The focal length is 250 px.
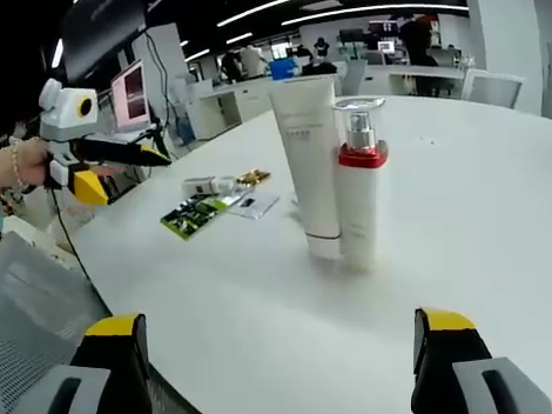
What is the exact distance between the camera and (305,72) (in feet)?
8.30

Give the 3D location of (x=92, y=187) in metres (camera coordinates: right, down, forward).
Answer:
(-0.171, -0.018, 0.185)

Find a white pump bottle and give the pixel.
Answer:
[359, 200]

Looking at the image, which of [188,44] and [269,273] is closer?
[269,273]

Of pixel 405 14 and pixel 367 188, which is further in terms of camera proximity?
pixel 405 14

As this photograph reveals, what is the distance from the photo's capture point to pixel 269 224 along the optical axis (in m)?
0.36

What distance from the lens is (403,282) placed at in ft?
0.72

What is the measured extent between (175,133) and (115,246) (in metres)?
3.95

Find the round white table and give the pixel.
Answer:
(518, 229)

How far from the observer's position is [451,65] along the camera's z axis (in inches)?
101.21

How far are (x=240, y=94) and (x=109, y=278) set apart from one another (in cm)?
304.5

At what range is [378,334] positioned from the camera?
0.600ft

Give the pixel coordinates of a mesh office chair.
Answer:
[19, 324]

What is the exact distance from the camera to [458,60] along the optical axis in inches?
106.66

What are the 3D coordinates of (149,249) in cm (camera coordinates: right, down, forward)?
(-20.9, 7.1, 37.0)

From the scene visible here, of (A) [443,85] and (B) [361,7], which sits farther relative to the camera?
(B) [361,7]

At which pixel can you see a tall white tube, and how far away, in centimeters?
(307,165), 21.9 centimeters

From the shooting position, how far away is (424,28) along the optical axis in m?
2.73

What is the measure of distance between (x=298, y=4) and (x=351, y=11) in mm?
1241

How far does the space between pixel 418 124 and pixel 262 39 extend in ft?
19.04

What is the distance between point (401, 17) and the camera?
3738mm
